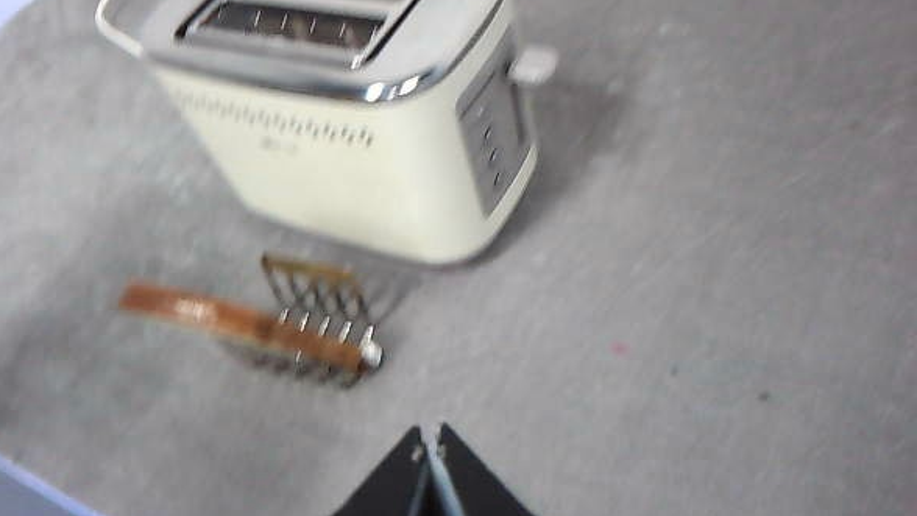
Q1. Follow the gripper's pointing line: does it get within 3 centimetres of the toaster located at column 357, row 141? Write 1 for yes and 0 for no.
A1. 0

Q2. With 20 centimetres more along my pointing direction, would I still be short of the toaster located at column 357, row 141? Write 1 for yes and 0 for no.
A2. 1

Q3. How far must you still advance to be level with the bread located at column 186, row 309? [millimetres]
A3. 261 millimetres

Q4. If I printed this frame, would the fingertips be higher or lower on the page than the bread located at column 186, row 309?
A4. lower

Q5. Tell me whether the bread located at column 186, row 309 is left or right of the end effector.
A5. left

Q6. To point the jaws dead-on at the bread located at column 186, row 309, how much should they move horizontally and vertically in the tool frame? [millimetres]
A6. left by 136 millimetres, down by 70 millimetres

